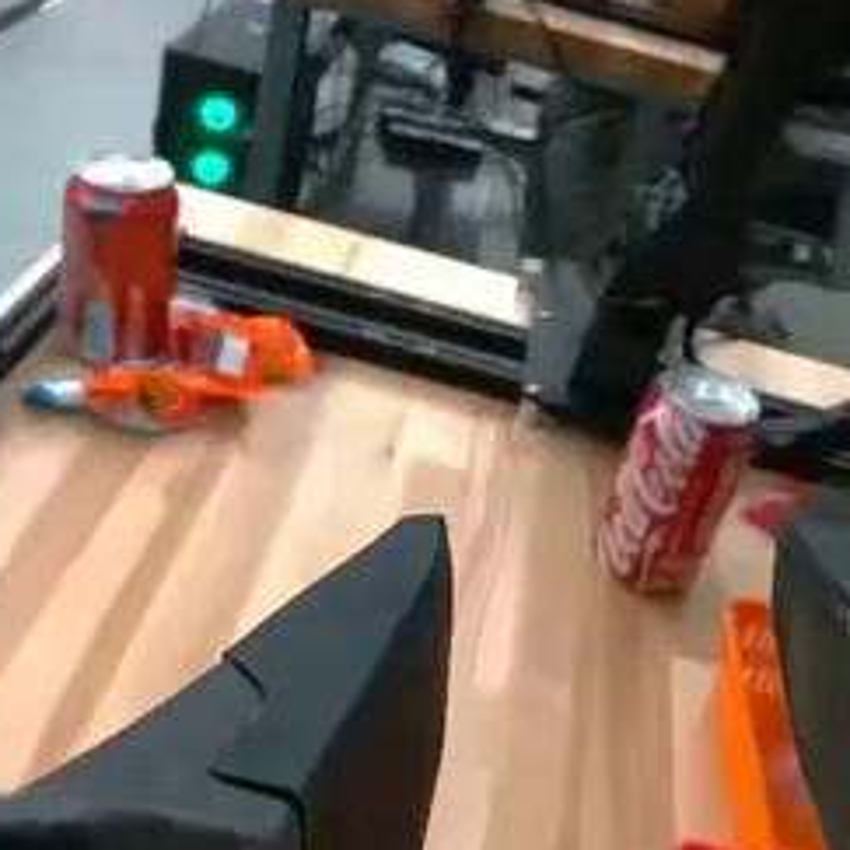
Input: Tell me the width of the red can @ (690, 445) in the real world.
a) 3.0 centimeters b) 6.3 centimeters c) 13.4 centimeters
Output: b
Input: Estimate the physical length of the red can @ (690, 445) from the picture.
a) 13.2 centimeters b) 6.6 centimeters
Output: a
